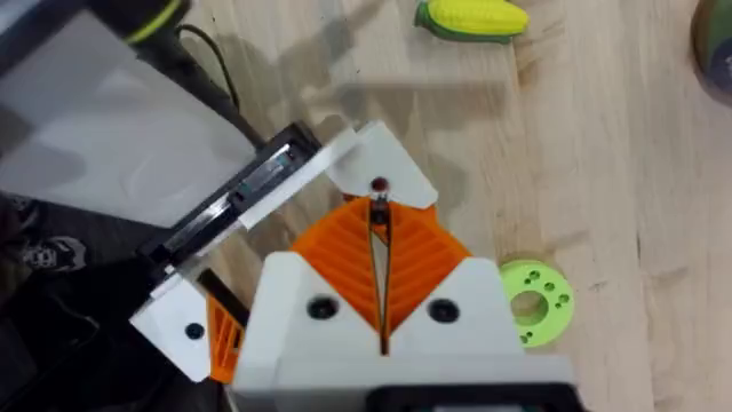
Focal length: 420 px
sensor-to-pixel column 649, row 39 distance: 362 millimetres.
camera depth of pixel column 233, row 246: 415 millimetres.
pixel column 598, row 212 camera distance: 401 millimetres.
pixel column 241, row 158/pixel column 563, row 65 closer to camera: Pixel column 241, row 158.
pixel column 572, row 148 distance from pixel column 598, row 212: 70 millimetres.
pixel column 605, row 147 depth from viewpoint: 385 millimetres.
